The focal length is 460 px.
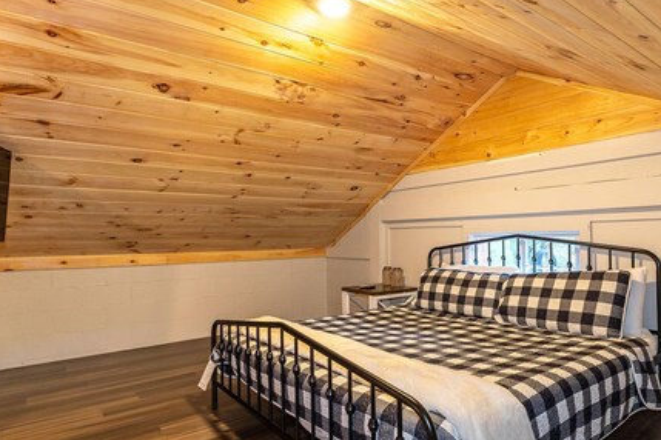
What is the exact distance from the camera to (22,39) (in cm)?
232

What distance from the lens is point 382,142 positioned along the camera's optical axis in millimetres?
3927

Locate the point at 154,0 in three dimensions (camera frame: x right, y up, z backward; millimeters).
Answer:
(-790, 1002, -2240)

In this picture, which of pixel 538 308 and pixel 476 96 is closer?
pixel 538 308

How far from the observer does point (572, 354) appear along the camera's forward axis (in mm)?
2141

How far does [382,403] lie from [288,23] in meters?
1.96

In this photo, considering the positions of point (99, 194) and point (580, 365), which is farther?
point (99, 194)

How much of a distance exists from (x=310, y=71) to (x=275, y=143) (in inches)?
30.0

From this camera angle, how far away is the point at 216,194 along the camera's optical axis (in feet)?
13.1

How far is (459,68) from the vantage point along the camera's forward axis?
325cm

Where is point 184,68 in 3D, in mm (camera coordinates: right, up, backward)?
(-794, 835, -2672)

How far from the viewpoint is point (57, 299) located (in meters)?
4.47

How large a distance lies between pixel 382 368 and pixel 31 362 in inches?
150

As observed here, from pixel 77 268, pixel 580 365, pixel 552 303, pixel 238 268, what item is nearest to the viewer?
pixel 580 365

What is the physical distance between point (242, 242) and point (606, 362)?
12.7 feet

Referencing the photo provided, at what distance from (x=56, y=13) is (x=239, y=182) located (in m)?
1.85

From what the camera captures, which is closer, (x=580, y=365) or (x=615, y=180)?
(x=580, y=365)

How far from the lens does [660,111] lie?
8.72 ft

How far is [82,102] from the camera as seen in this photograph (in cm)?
273

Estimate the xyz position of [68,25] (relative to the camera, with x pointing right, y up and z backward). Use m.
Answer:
(-1.19, 0.89, -2.29)

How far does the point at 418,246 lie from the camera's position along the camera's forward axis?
14.8ft

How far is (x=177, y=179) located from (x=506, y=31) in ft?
8.85

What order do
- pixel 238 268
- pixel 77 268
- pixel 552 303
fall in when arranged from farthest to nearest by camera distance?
pixel 238 268 > pixel 77 268 > pixel 552 303
